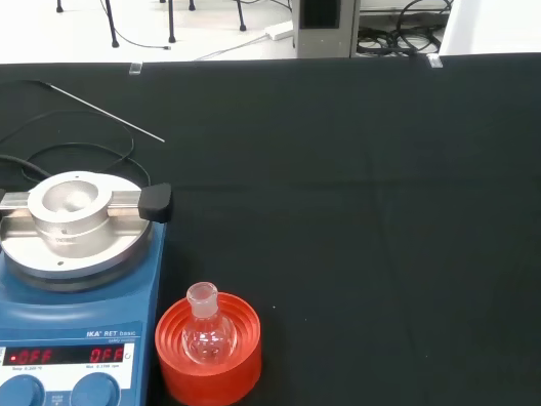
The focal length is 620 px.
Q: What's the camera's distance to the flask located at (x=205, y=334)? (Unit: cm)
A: I'd say 55 cm.
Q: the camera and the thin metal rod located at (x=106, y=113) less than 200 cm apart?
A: Yep.
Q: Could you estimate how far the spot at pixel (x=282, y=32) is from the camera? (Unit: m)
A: Approximately 2.88 m.
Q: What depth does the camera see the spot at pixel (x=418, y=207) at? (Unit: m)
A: Close to 0.77 m.
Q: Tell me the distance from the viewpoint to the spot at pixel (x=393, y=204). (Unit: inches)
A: That's 30 in.
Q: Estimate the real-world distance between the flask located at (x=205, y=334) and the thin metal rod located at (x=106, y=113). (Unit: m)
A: approx 0.49 m
